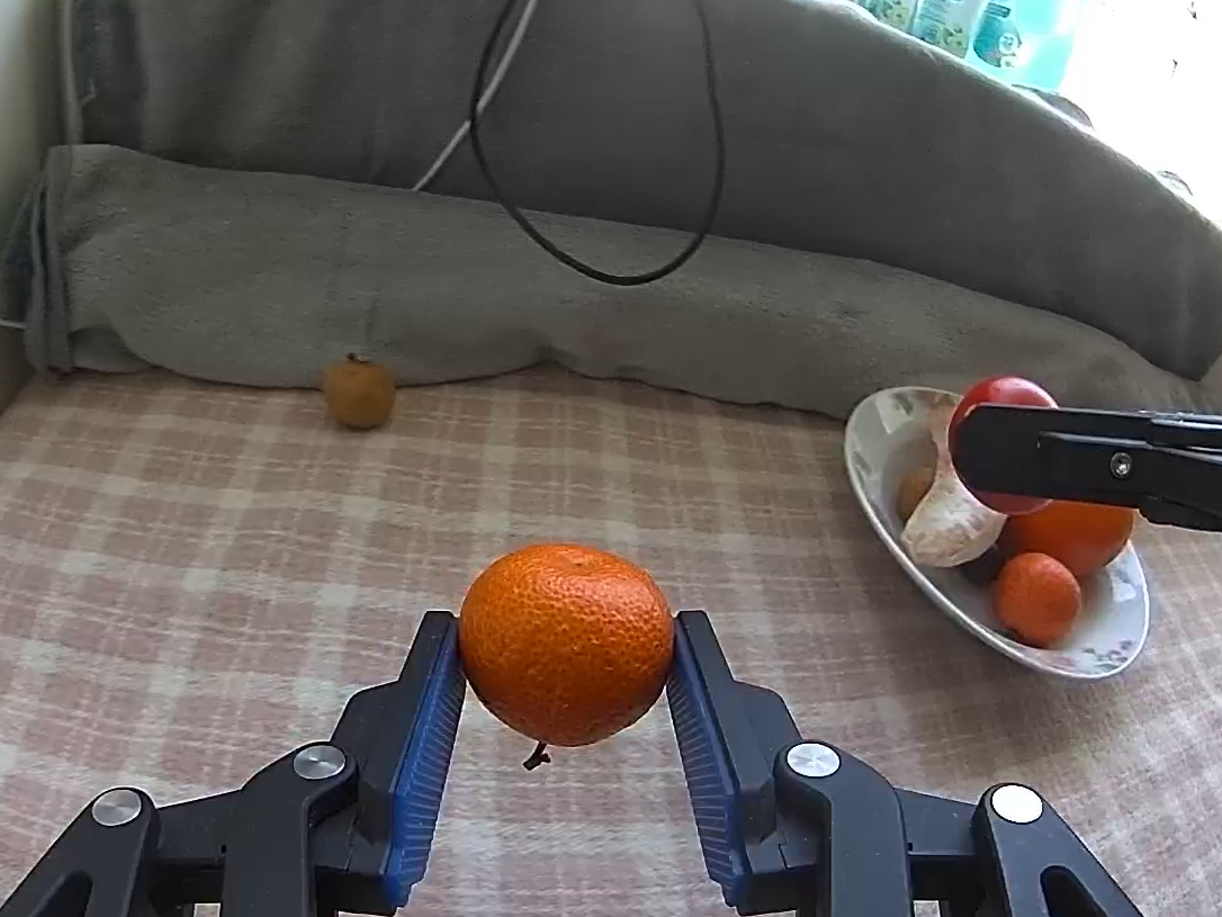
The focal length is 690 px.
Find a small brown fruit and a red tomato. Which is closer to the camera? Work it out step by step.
Small brown fruit: at (357, 392), depth: about 26.4 cm
Red tomato: at (1007, 387), depth: about 13.6 cm
Compare the depths: 13.6 < 26.4
Closer: red tomato
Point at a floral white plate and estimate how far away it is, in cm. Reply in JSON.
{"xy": [889, 442], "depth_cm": 30.4}
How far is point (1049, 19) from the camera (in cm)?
48.5
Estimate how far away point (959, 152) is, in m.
0.30
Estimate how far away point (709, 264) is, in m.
0.30
